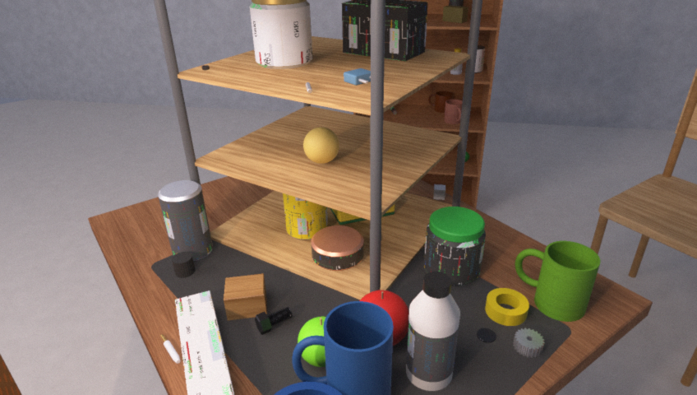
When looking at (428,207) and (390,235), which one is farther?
(428,207)

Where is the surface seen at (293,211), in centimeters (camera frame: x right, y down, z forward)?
(-9.3, 2.4, 80.1)

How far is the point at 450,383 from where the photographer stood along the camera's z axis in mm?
572

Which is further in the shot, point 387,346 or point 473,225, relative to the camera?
point 473,225

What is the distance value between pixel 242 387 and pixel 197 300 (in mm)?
141

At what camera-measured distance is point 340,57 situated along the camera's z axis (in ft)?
2.548

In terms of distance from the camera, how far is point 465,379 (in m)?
0.576

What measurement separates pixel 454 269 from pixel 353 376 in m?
0.269

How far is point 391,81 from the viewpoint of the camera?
2.143ft

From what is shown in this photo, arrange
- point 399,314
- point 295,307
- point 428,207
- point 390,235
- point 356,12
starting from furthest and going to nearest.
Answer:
point 428,207, point 390,235, point 356,12, point 295,307, point 399,314

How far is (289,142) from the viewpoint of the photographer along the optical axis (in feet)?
2.749

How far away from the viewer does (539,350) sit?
60.0cm

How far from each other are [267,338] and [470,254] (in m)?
0.308

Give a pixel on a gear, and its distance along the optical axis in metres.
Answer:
[528, 342], 0.604 metres

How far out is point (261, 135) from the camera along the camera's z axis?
34.26 inches

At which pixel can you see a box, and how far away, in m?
[398,28], 0.727 m

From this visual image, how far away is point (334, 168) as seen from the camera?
747 millimetres

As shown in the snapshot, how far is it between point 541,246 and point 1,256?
233.9 centimetres

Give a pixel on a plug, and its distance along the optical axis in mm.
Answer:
(171, 350), 615 mm

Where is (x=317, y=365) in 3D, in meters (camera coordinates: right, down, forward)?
(-0.037, 0.203, 0.579)
